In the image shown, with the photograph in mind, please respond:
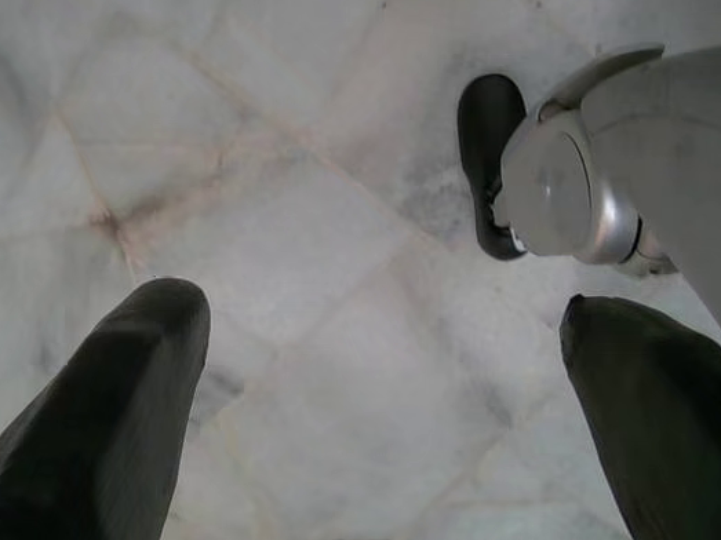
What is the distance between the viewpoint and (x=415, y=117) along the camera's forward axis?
0.592 metres

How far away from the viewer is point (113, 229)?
64.9cm

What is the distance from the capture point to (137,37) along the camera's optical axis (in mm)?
581

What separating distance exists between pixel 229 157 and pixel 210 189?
0.044 m

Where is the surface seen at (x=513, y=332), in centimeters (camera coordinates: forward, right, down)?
(65.7, 17.6, 7.2)

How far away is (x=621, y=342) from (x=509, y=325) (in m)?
0.586

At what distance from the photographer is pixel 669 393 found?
7.5 centimetres

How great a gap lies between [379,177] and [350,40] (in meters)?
0.145

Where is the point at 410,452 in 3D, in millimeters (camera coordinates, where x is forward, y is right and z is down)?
(713, 61, 229)

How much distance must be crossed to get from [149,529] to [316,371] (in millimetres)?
622

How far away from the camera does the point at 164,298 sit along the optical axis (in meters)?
0.086

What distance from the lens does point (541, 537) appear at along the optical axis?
744mm

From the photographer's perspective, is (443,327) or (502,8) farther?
(443,327)

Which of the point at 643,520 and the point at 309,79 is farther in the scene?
the point at 309,79

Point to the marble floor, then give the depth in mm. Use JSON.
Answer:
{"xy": [237, 131], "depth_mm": 606}

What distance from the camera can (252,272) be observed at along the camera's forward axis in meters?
0.655

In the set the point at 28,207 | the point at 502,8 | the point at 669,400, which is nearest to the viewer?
the point at 669,400

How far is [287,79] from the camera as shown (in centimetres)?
58.6
